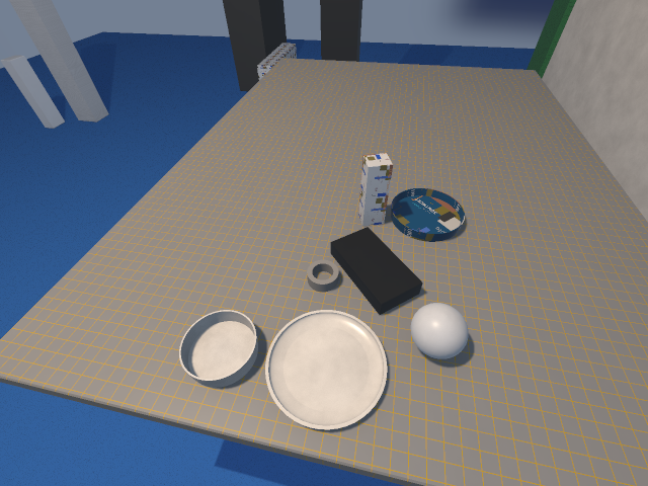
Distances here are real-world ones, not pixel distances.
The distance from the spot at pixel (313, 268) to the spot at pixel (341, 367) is 15.1 cm.
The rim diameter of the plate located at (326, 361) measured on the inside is 14.0 cm.
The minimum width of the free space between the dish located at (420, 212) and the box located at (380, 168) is 1.5 cm.
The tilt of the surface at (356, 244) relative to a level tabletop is 0°.
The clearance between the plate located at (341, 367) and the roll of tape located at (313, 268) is 3.8 cm.
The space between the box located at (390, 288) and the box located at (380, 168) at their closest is 3.1 cm.
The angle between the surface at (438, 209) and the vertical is 90°.
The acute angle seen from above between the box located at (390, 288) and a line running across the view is 61°.
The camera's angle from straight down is 45°.
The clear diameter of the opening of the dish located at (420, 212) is 12.6 cm.
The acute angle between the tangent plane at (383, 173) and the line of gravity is 0°.
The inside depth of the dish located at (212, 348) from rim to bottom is 2.2 cm.
